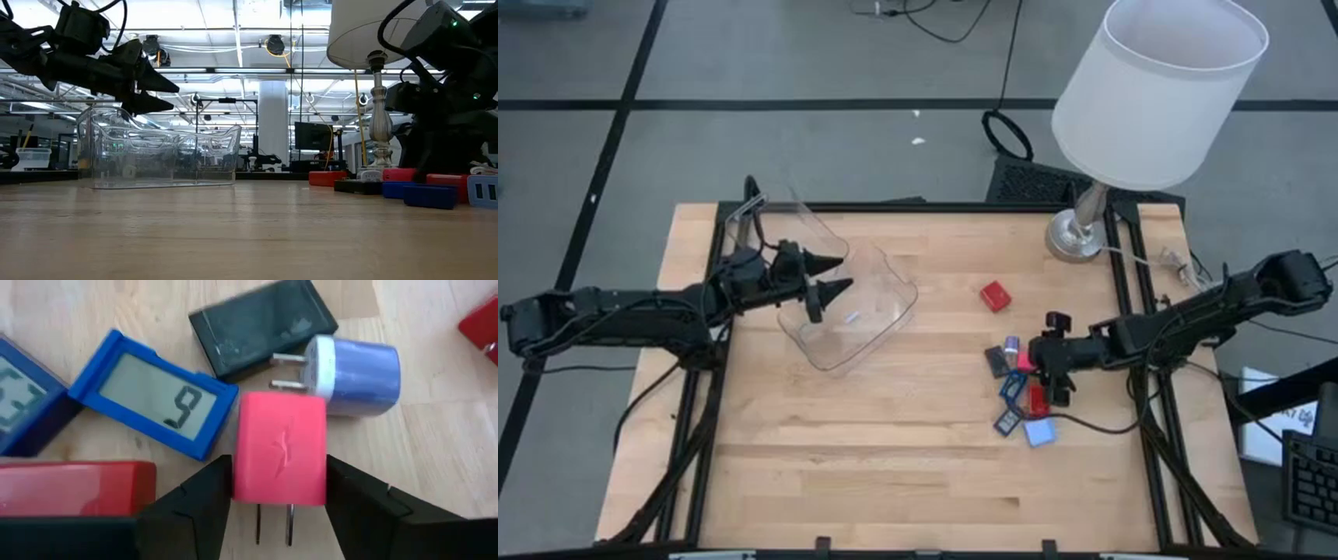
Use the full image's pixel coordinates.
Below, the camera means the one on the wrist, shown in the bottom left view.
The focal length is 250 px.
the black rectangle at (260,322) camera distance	5 in
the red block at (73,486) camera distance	3 in
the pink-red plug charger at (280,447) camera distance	3 in
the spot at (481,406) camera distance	5 in
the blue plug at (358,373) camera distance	4 in
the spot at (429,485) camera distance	5 in
